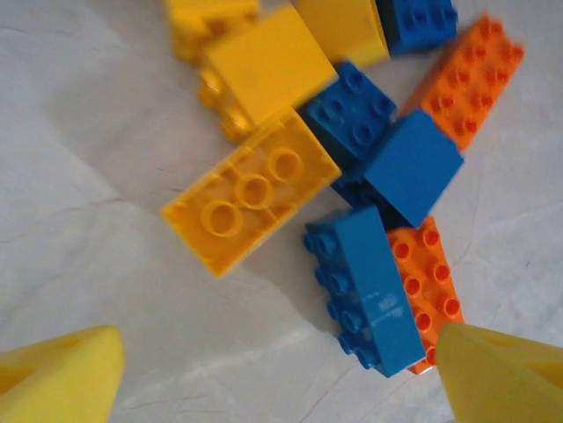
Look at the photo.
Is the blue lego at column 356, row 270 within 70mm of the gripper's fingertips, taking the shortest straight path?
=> yes
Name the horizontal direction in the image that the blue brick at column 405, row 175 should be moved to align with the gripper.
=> left
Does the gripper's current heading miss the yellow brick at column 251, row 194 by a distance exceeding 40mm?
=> no
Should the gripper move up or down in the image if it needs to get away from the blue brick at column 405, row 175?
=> down
